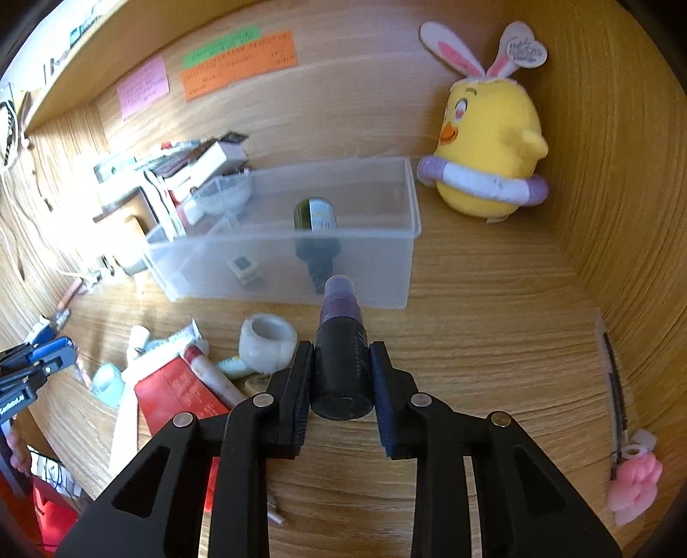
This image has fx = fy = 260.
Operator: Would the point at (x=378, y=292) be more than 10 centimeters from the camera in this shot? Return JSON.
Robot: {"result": true}
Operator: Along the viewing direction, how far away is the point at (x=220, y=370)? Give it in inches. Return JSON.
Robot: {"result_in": 6.4}
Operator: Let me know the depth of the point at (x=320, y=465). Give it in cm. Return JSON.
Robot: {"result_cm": 12.7}
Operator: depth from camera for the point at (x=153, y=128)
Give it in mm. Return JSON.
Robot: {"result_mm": 353}
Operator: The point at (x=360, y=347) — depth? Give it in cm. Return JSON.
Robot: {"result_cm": 10.8}
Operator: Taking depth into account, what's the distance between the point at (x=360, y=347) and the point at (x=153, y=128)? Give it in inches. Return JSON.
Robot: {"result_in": 21.7}
